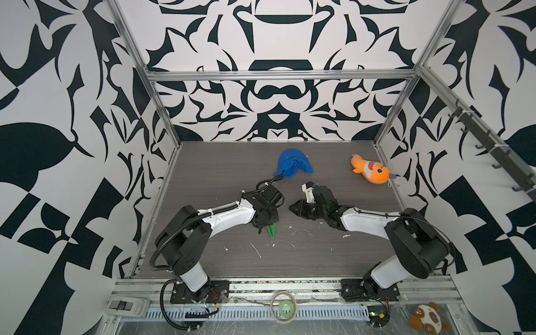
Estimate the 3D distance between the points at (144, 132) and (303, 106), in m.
0.790
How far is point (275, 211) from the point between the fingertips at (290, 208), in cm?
11.7
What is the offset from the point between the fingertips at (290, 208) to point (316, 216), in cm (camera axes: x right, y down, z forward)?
8.4, 0.2, -12.6
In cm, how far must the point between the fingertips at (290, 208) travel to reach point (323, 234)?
17.4
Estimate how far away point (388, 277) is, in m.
0.591
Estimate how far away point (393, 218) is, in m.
0.509
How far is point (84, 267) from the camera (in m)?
0.644
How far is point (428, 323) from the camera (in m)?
0.672
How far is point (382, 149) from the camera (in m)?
1.276
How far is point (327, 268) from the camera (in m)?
0.810
